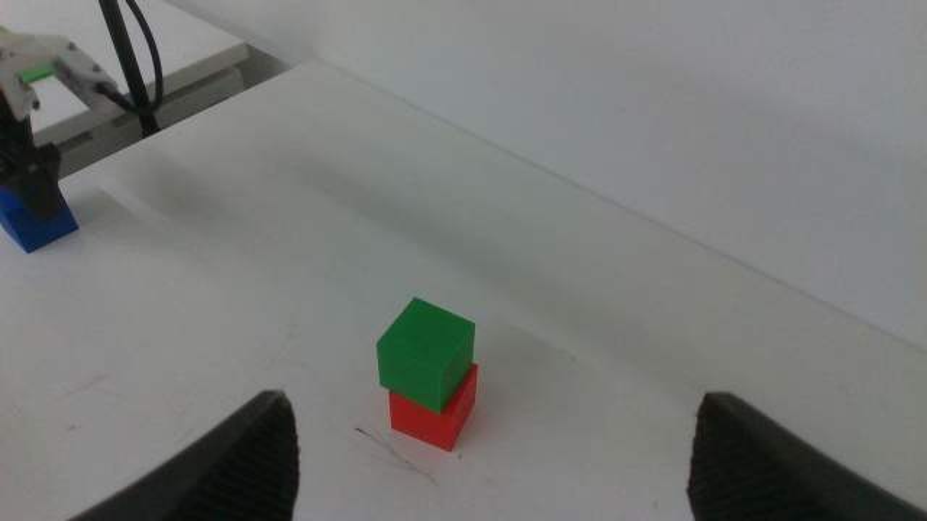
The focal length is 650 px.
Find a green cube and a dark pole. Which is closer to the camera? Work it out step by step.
Green cube: at (426, 342), depth ≈ 42.6 cm
Dark pole: at (139, 103), depth ≈ 78.7 cm
Depths: 42.6 < 78.7
Answer: green cube
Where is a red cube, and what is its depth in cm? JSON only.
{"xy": [429, 426], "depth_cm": 47.1}
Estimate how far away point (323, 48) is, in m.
0.878
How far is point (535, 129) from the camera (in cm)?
72.0
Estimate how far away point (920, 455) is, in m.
0.502
